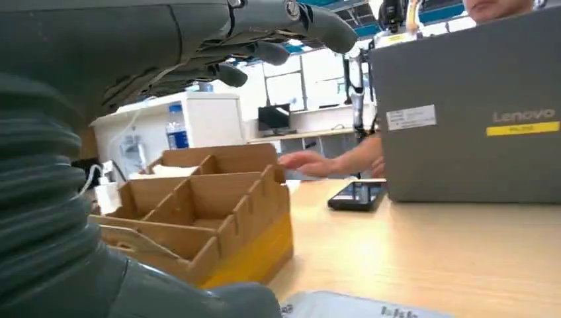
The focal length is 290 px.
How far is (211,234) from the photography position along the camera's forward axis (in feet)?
0.789

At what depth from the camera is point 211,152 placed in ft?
1.266

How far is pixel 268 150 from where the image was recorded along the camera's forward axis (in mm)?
346
